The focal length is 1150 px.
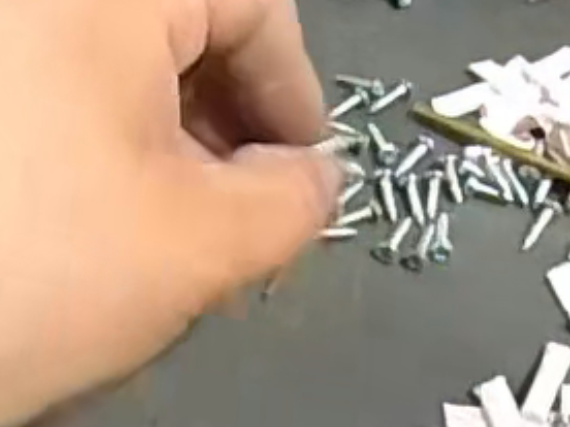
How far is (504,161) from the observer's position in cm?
30.0

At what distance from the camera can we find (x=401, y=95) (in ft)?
1.034

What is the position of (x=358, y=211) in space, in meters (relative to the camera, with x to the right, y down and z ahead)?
(0.019, -0.001, 0.295)

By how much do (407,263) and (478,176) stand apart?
1.26 inches

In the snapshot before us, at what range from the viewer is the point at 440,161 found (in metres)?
0.302

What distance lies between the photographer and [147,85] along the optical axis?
0.636ft

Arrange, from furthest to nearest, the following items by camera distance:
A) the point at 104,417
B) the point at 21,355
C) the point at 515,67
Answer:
1. the point at 515,67
2. the point at 104,417
3. the point at 21,355

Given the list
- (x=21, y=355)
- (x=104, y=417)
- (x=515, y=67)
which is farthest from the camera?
(x=515, y=67)

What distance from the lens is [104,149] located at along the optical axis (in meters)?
0.189

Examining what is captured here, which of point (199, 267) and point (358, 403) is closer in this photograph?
point (199, 267)

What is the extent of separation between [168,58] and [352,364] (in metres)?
0.104

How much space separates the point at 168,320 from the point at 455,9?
179 mm

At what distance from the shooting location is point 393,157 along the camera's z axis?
11.94 inches

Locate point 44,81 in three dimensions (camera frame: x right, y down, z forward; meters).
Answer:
(-0.039, -0.021, 0.186)

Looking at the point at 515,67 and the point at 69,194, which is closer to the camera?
the point at 69,194

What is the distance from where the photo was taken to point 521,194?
0.297 meters

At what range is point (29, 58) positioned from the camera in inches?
7.36

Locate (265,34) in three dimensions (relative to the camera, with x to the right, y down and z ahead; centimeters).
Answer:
(-0.4, -3.5, 22.1)

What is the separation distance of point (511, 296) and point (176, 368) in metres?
0.083

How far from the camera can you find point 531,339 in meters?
0.274

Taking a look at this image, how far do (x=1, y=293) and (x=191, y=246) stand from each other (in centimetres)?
3.4
